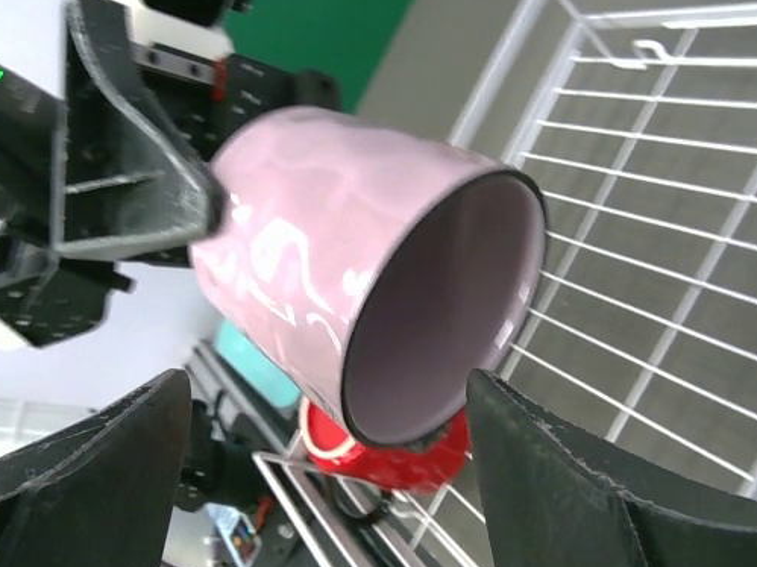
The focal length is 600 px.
Question: A curtain is raised over the photo from its bottom edge. Which of the red cup at pixel (334, 451) or the mauve cup at pixel (375, 253) gets covered first?
Answer: the red cup

Question: With y measured upward from the image's bottom edge, is the y of the mauve cup at pixel (375, 253) less than the y of the red cup at pixel (334, 451)?
Answer: no

